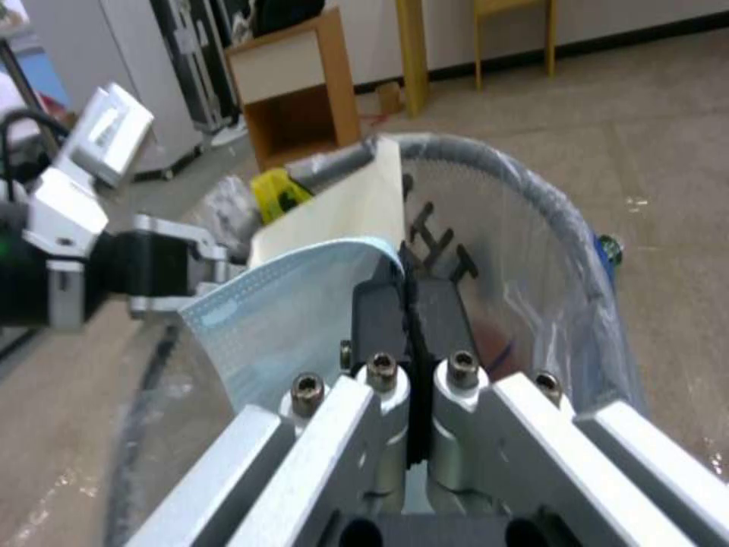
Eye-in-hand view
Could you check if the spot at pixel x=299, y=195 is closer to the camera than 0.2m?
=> no
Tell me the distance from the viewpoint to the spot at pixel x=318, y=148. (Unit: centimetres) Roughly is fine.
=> approximately 161cm
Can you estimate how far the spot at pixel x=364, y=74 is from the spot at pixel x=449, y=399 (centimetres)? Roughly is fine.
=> approximately 231cm
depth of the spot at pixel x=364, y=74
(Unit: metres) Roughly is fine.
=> approximately 2.21m
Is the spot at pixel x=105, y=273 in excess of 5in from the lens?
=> yes
